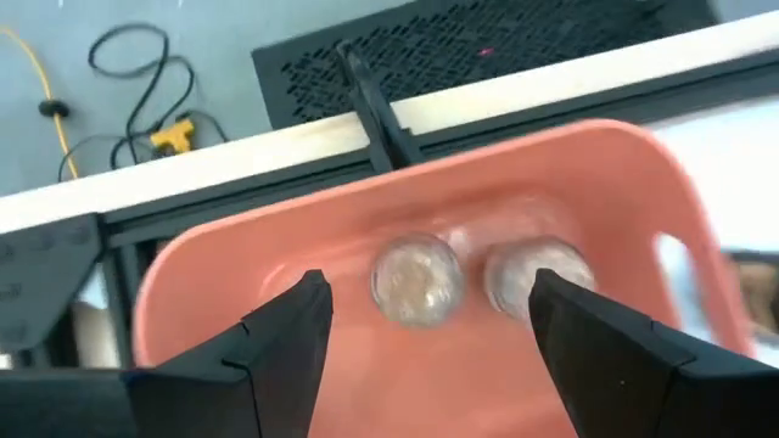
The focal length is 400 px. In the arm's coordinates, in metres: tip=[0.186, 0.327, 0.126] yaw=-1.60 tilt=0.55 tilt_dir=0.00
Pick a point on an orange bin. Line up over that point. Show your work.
Orange bin: at (582, 183)
Spot straight below the gripper: (422, 295)
Error right in the picture ≈ 0.073 m
Error up in the picture ≈ 0.048 m
Picture right, in the arm's axes = (cos(yaw), sin(yaw)) = (cos(-1.60), sin(-1.60)) = (-0.029, -1.000)
Picture up, in the arm's axes = (-sin(yaw), cos(yaw)) = (1.000, -0.029)
Move = error right × picture right + error up × picture up = 0.073 × (-0.029, -1.000) + 0.048 × (1.000, -0.029) = (0.046, -0.074) m
Target = tip + move = (0.186, 0.327) + (0.046, -0.074) = (0.232, 0.253) m
Length of the move = √(0.046² + (-0.074)²) = 0.087 m
Lined up before the move (within 0.02 m)? 0.087 ≥ 0.02, so no
